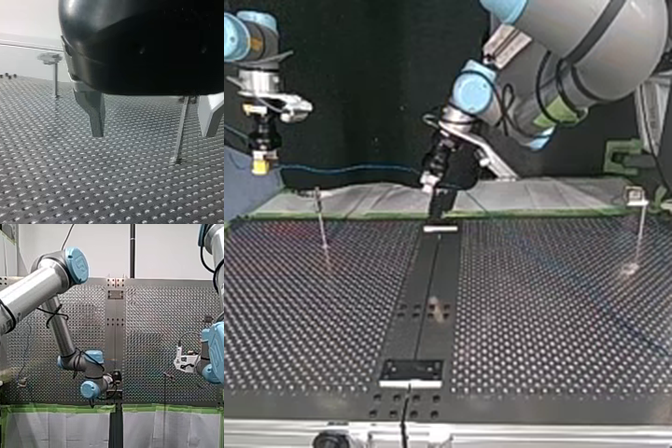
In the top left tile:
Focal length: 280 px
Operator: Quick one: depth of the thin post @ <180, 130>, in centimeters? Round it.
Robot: ~46 cm
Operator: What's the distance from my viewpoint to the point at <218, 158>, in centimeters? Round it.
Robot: ~49 cm
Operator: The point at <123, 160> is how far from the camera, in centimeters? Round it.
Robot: ~47 cm
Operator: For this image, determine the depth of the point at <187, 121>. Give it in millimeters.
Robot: ~659 mm
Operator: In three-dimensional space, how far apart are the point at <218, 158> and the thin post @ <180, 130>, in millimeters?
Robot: ~101 mm
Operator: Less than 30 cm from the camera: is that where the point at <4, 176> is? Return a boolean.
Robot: false
